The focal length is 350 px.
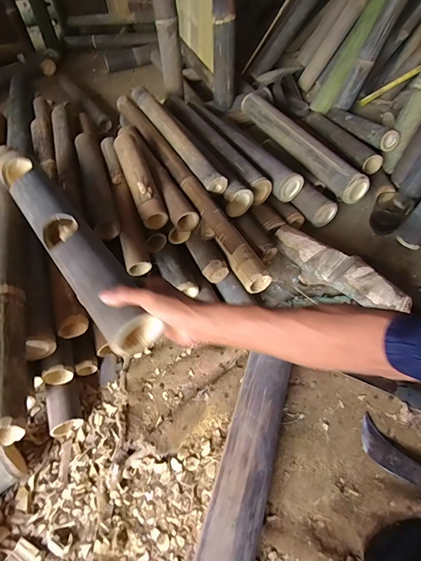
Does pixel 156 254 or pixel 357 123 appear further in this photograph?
pixel 357 123

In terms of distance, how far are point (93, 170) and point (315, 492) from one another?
73.4 cm

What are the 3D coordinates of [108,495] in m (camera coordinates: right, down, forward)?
(-0.163, 0.343, 0.581)

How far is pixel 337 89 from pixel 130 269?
953 mm

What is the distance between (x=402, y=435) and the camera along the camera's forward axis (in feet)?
2.030

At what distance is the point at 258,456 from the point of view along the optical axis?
1.791 ft

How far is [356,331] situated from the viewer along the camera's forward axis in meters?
0.403

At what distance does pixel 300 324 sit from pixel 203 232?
0.389 metres

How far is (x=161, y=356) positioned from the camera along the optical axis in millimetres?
710

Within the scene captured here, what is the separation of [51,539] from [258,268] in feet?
1.854

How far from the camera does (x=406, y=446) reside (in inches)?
23.92

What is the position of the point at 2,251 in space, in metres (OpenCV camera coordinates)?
(-0.367, -0.054, 0.616)

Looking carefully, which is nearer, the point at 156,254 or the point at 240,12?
the point at 156,254

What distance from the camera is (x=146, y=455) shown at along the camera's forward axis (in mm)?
601

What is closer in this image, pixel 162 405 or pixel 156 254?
pixel 162 405

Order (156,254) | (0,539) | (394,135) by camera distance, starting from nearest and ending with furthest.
1. (0,539)
2. (156,254)
3. (394,135)

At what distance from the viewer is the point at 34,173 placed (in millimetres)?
641

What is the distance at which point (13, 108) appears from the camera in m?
1.060

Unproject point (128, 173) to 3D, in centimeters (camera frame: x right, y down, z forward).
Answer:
(-17.8, -23.3, 74.6)

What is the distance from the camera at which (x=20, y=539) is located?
0.560 meters

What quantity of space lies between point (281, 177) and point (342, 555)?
28.60 inches

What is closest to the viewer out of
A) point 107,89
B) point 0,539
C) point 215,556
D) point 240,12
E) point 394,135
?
point 215,556

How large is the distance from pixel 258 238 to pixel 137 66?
1.180m
